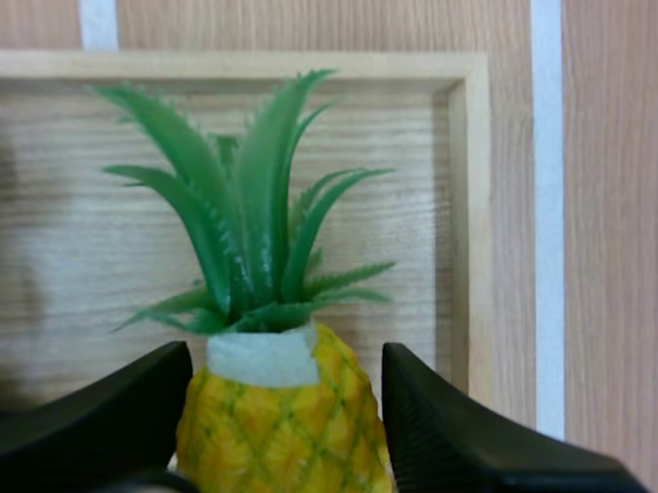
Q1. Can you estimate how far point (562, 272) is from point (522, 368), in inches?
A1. 1.6 inches

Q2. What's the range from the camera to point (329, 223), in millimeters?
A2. 140 millimeters

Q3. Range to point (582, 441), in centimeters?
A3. 16.3 centimeters

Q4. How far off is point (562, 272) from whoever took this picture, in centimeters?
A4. 15.7 centimeters

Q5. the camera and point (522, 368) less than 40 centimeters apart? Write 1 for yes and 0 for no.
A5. 1

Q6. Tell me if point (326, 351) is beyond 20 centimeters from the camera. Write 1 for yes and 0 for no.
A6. 0

